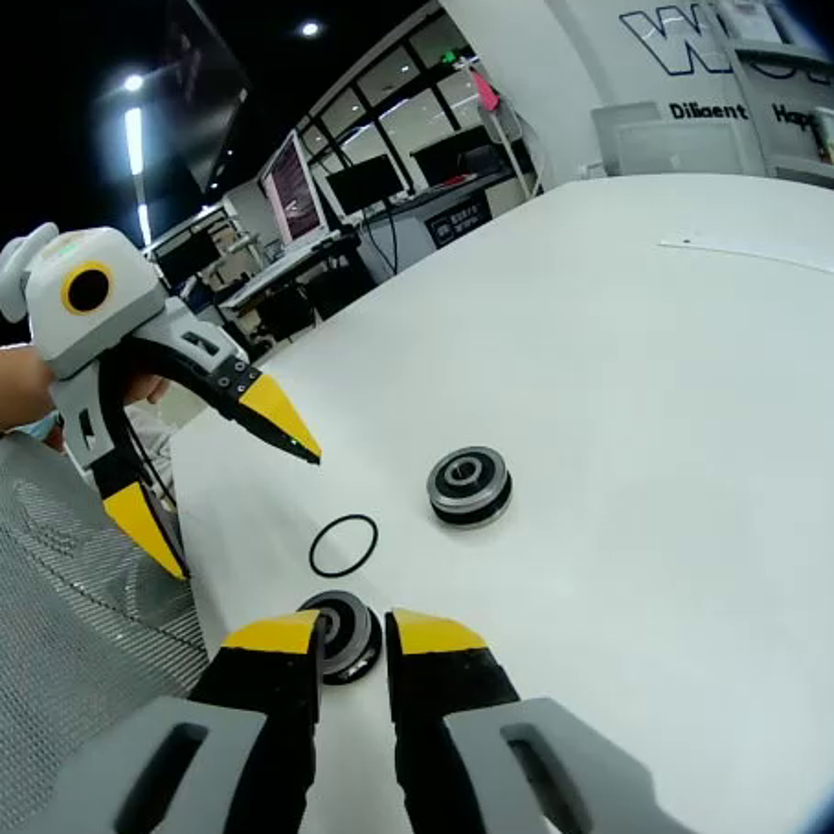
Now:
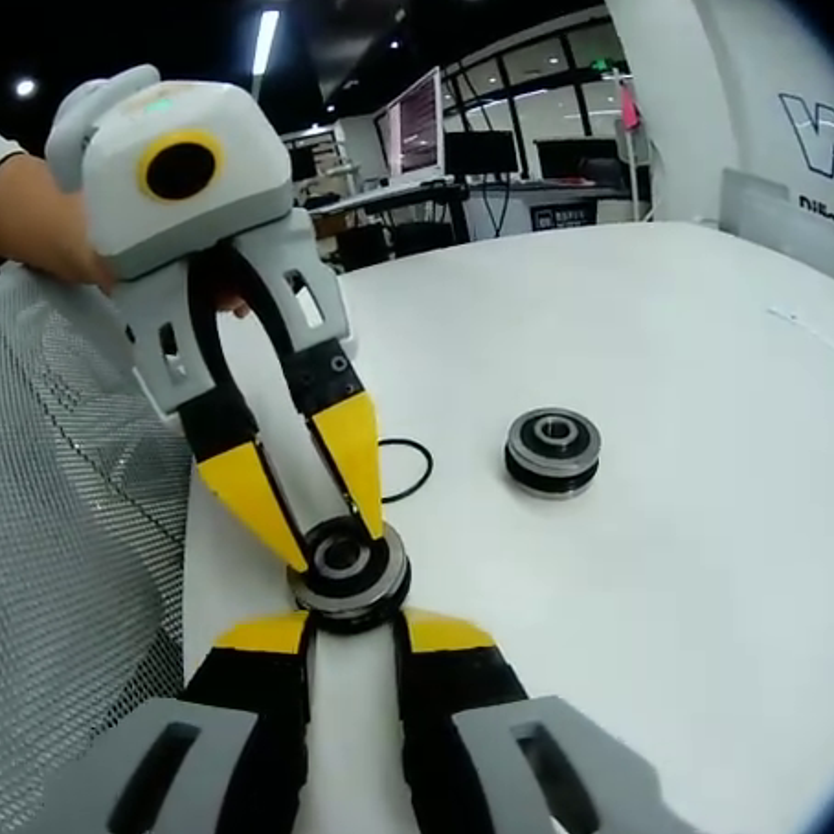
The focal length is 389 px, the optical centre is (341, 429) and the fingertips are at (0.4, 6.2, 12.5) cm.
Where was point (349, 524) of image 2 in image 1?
[323, 599]
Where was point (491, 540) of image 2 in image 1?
[437, 578]
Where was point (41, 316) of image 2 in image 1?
[17, 488]
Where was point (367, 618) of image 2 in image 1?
[350, 671]
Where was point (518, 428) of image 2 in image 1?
[433, 481]
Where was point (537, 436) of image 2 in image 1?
[449, 482]
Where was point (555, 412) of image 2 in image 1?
[460, 453]
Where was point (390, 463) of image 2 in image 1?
[343, 540]
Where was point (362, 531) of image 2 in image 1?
[333, 602]
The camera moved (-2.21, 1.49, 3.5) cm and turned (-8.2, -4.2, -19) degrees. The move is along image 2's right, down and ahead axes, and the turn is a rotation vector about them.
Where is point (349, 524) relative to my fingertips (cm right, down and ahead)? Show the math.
Same point in image 1: (323, 599)
Lens distortion: too large to triangulate
Depth by eye ≈ 13.8 cm
Right of the camera = (x − centre x) × depth / focal length = (349 − 341) × 13.8 / 389 = 0.3 cm
Down from the camera = (y − centre y) × depth / focal length = (524 − 429) × 13.8 / 389 = 3.4 cm
Offset = (right, down, depth) − fingertips = (0.3, 3.4, 13.8) − (0.4, 6.2, 12.5) = (-0.1, -2.8, 1.3) cm
Between the fingers? no
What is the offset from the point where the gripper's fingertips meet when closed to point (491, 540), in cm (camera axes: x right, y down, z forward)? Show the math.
Same point in image 1: (437, 578)
Lens distortion: too large to triangulate
Depth by eye ≈ 13.7 cm
Right of the camera ≈ 5.7 cm
Down from the camera ≈ 4.3 cm
Offset = (right, down, depth) − fingertips = (5.7, 4.3, 13.7) − (0.4, 6.2, 12.5) = (5.3, -1.9, 1.2) cm
Between the fingers? no
